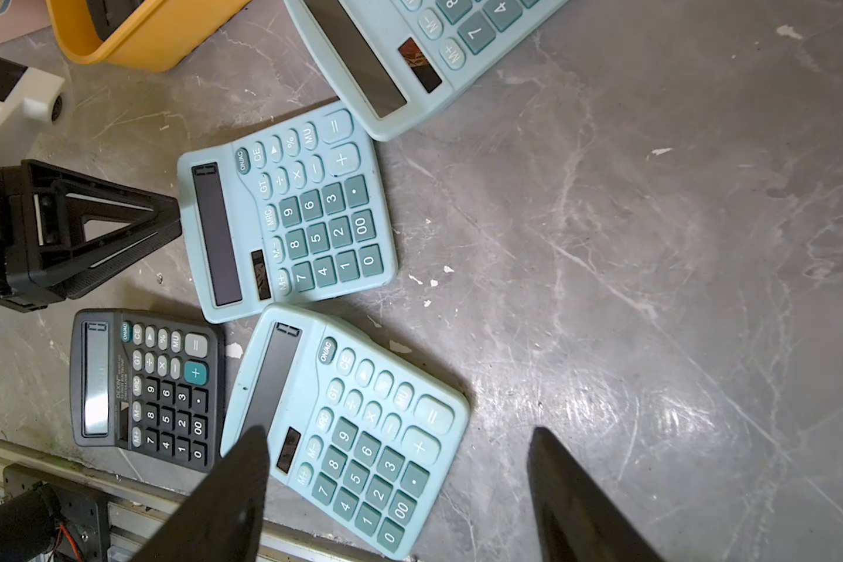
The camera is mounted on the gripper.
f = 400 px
1. Would you say the black calculator near column 147, row 360 is less than 510 millimetres from the gripper's fingertips?
yes
